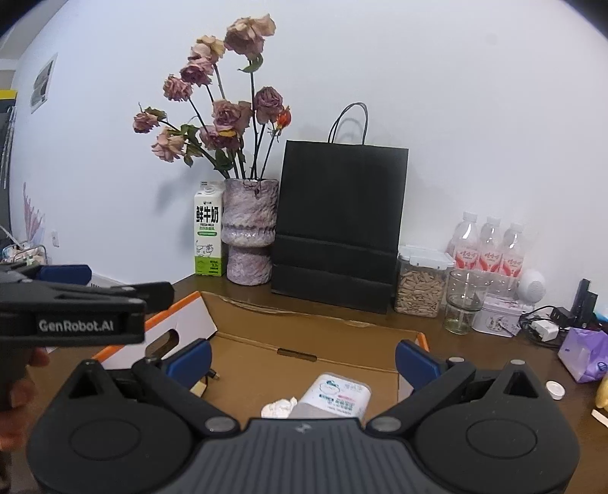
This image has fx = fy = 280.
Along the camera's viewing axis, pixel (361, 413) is 24.7 cm out.
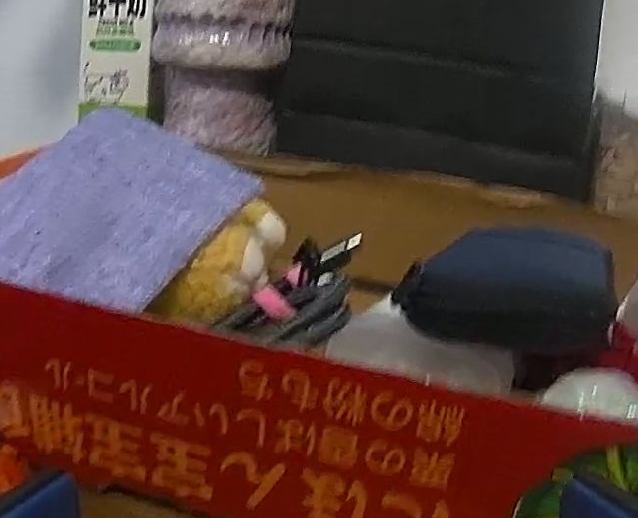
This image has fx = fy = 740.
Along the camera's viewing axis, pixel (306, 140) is 62.9 cm out.
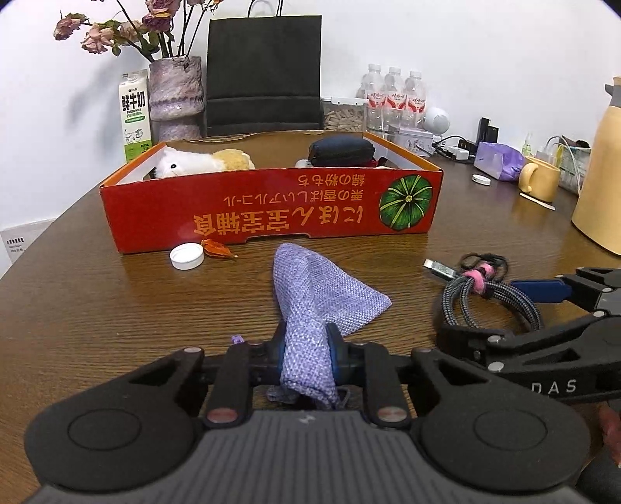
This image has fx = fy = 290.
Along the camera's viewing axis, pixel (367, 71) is 64.9 cm out.
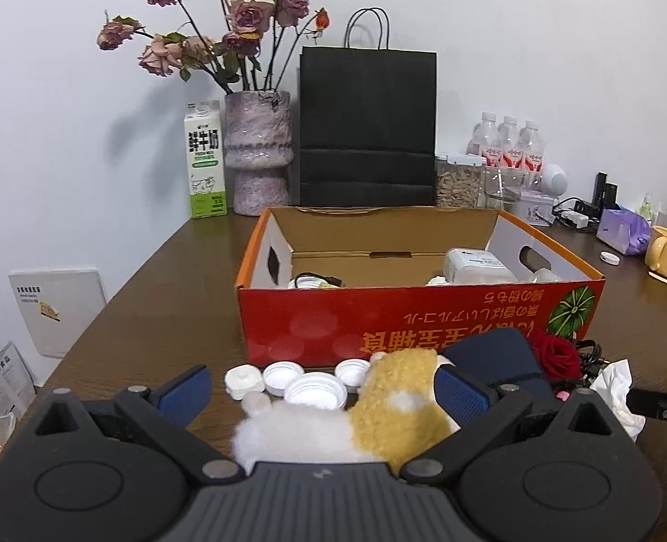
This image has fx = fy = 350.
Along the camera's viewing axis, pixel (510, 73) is 65.1 cm out.
